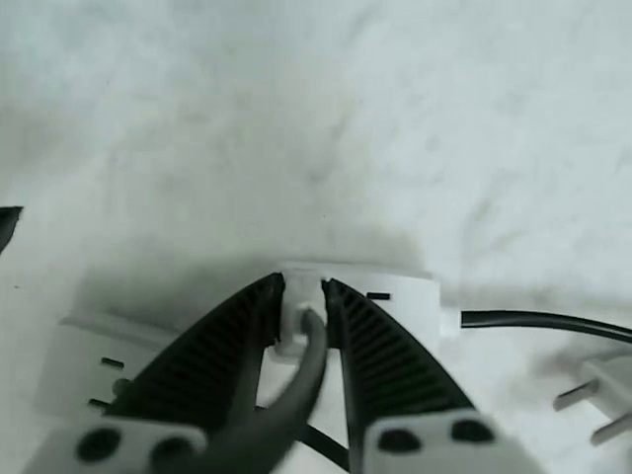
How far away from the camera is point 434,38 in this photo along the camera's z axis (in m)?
0.139

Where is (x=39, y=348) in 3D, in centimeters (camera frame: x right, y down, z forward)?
(-8.3, 3.6, 13.7)

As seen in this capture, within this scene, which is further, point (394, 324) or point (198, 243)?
point (198, 243)

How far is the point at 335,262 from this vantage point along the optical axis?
13.8 cm

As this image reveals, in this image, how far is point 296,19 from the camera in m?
0.142

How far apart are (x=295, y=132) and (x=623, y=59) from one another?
4.04 inches

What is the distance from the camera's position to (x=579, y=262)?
0.442 ft

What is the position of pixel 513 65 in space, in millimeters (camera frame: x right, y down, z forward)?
(62, -51, 138)

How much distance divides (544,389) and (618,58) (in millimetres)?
103

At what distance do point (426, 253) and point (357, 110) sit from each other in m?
0.049

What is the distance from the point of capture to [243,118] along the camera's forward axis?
140mm

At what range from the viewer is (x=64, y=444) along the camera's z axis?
2.84 inches

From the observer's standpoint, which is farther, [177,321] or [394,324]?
[177,321]

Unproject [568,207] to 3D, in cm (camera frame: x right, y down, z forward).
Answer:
(7.8, -0.7, 13.6)

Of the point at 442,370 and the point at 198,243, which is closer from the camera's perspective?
the point at 442,370

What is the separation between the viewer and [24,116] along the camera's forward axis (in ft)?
0.463

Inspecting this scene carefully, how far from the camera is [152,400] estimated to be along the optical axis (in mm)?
85

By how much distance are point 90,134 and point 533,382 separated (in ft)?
0.512

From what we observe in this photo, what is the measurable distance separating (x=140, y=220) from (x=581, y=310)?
0.136m

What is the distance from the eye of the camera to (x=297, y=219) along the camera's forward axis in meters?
0.138

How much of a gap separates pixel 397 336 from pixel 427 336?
0.035m
